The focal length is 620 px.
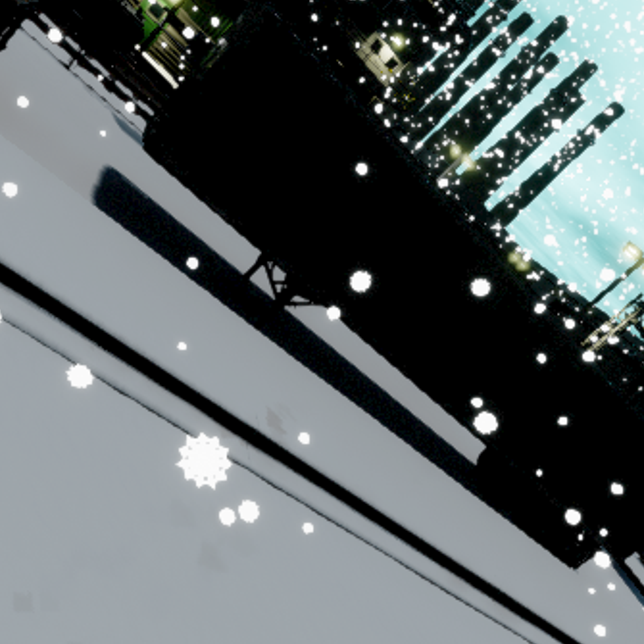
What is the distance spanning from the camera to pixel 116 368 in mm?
5769

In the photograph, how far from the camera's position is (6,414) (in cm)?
430

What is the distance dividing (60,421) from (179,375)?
5.36 ft

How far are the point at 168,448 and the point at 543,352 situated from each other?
9.11 meters

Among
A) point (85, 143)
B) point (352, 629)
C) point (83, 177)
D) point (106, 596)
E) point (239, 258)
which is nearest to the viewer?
point (106, 596)

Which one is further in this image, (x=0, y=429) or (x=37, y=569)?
(x=0, y=429)

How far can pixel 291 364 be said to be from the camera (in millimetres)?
9515

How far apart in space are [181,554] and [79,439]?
1190 millimetres

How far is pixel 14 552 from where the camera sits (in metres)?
3.53

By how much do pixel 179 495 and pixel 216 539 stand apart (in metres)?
0.48

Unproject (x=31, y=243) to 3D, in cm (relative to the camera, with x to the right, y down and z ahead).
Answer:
(-285, -77, 585)

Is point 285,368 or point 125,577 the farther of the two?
point 285,368

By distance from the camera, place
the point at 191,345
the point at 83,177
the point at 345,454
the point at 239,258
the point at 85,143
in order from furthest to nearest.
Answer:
1. the point at 239,258
2. the point at 85,143
3. the point at 83,177
4. the point at 345,454
5. the point at 191,345

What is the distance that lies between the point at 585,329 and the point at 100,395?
63.7 metres

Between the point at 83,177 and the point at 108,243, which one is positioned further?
the point at 83,177

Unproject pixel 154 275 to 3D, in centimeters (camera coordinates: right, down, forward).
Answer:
(-217, -59, 780)

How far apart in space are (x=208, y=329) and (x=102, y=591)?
4309mm

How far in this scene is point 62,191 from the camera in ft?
24.5

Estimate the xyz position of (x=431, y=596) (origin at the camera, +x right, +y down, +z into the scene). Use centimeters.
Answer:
(134, 343, 783)

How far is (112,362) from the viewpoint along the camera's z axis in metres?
5.78

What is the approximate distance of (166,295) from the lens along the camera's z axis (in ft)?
24.9

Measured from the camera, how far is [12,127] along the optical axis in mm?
9143

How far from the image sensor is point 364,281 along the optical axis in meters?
4.02
